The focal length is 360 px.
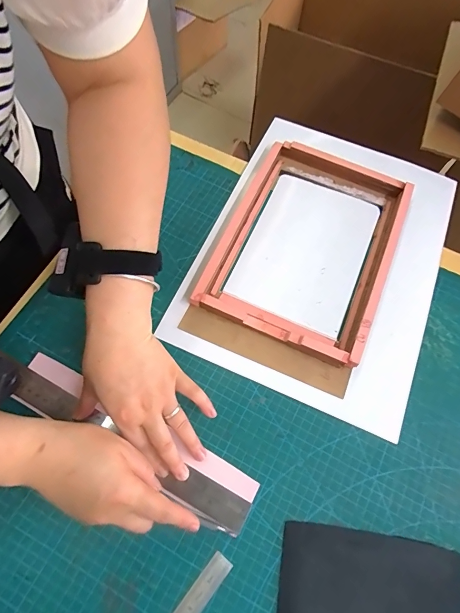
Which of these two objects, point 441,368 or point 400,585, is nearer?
point 400,585

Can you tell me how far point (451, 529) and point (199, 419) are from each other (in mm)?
274

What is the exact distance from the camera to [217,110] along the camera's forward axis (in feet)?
5.576

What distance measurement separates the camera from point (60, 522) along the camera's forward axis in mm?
349

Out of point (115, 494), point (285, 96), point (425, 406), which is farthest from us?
point (285, 96)

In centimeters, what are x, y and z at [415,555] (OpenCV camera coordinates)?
(17.9, 23.9, 35.0)

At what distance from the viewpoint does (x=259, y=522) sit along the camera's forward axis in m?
0.358

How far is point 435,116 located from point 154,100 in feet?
1.849

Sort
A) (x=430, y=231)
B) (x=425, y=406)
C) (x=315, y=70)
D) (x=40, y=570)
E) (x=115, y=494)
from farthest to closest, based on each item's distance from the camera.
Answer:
(x=315, y=70)
(x=430, y=231)
(x=425, y=406)
(x=40, y=570)
(x=115, y=494)

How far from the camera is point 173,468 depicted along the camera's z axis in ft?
1.176

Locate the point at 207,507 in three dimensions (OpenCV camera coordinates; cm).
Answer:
(-2.2, 19.8, 35.8)

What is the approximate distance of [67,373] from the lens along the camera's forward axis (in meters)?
0.403

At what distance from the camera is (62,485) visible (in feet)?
0.920

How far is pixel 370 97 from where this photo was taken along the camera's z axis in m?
0.885

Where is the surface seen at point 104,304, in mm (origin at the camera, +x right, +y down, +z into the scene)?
(-107, -2, 309)

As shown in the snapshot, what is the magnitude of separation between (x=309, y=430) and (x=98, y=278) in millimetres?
267

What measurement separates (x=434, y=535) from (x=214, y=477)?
223mm

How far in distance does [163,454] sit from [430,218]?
0.465m

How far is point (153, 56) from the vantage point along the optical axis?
0.897ft

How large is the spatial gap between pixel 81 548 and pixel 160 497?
11.2 centimetres

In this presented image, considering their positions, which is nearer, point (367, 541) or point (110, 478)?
point (110, 478)

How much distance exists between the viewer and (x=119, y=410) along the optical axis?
0.326m

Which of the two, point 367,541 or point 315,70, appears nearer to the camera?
point 367,541
